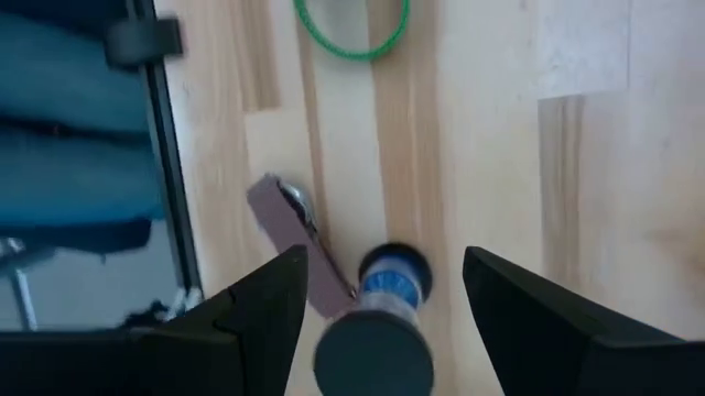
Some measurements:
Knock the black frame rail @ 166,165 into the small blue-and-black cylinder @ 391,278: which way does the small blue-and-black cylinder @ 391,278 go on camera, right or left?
Right.
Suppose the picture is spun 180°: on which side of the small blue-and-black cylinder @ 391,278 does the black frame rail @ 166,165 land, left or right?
Right.
